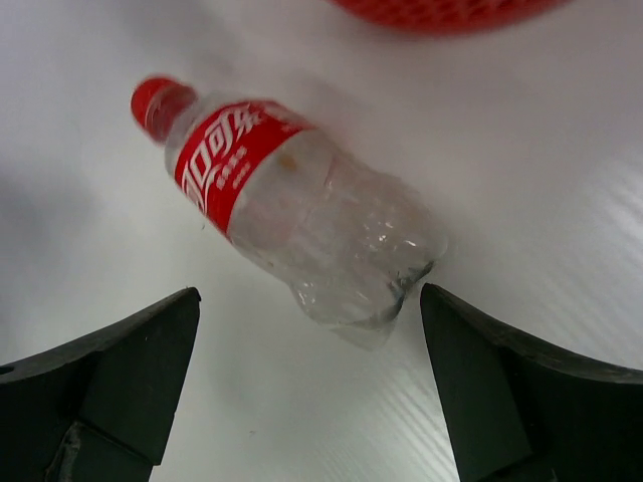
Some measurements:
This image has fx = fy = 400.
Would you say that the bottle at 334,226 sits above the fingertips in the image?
yes
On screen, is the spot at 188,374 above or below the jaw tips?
below
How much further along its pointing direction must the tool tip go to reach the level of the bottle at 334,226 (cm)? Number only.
1.4
